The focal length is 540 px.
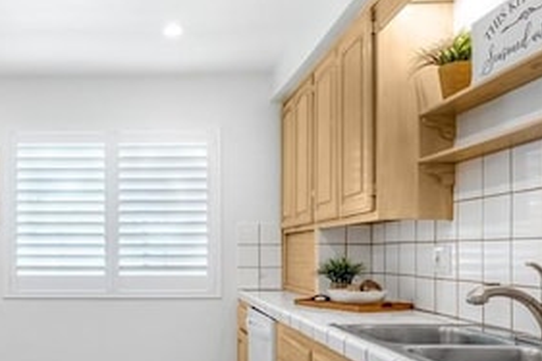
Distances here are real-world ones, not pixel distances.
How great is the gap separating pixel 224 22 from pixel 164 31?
0.35 m

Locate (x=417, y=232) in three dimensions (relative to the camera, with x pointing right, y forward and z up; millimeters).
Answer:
(672, 2837, -271)

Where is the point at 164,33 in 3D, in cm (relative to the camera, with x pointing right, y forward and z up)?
(-64, 317, 84)

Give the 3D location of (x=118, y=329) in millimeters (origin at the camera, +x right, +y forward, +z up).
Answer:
(-1079, 3567, -1049)

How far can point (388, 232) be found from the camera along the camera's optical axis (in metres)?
3.18

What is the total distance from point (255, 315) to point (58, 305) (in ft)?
4.92

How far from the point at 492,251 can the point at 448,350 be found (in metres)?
0.61

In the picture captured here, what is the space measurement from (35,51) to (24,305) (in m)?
1.73

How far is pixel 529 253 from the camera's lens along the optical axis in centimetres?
204

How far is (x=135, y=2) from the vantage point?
2766 millimetres

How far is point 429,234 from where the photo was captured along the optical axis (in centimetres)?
272

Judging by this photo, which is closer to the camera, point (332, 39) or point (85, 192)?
point (332, 39)

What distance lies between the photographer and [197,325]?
3.68 m

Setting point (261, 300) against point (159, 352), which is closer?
point (261, 300)

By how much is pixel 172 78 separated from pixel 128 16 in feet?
3.29

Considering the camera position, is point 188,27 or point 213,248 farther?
point 213,248

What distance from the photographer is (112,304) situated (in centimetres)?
359

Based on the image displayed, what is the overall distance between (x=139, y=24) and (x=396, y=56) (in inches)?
54.3

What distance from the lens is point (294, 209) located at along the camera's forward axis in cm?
361

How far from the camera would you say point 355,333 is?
189cm

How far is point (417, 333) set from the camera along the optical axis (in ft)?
6.85
